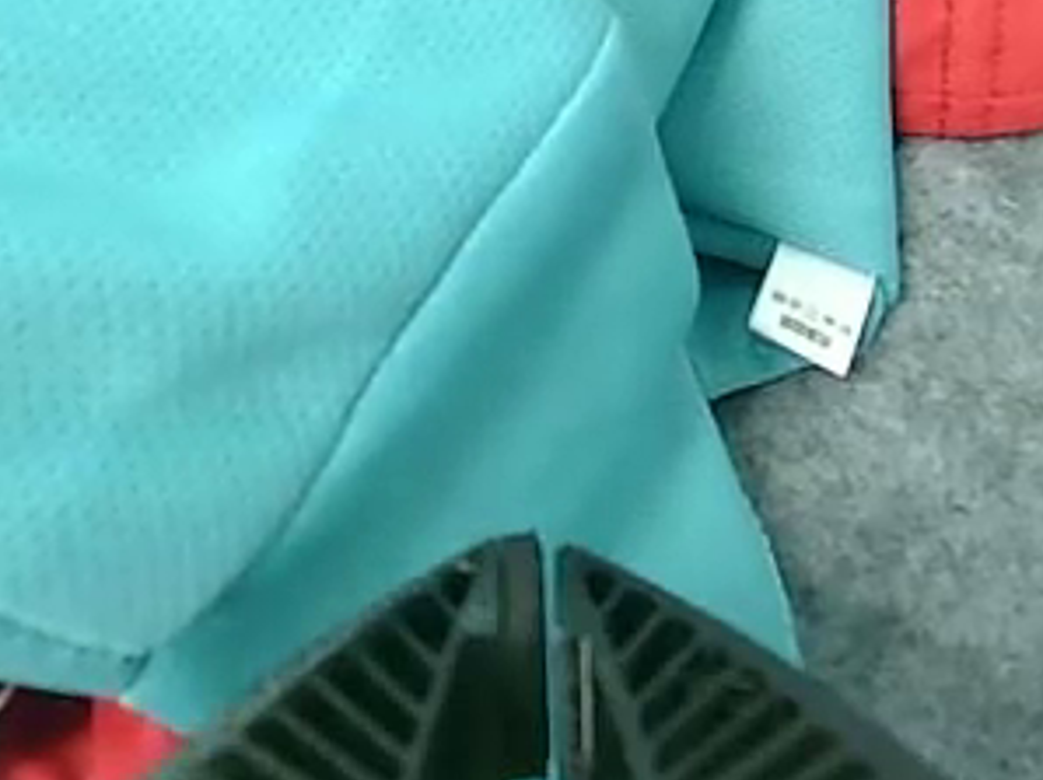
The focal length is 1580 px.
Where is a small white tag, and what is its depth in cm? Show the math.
Location: (813, 309)
Opposite edges: (762, 291), (864, 329)
Size in the image = sqrt((864 - 762)**2 + (329 - 291)**2) = 109 px
Physical size ~ 1.3 cm
Depth = focal length * physical size / size in the image = 1580 * 1.3 / 109 = 18.8 cm
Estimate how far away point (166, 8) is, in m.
0.122
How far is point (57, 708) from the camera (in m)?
0.147
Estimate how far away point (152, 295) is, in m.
0.113
